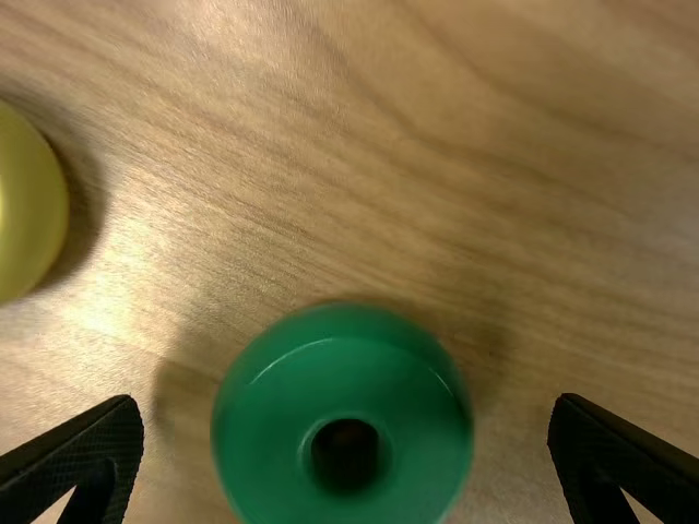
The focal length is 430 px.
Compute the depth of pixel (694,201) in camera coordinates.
10.5 cm.
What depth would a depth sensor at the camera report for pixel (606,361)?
10.9 cm.
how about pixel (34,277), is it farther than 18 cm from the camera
No.
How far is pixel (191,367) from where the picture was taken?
10.3 cm.
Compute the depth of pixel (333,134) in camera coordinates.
9.9 cm.
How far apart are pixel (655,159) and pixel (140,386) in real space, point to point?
13.8 cm.
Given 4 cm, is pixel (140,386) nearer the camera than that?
No.
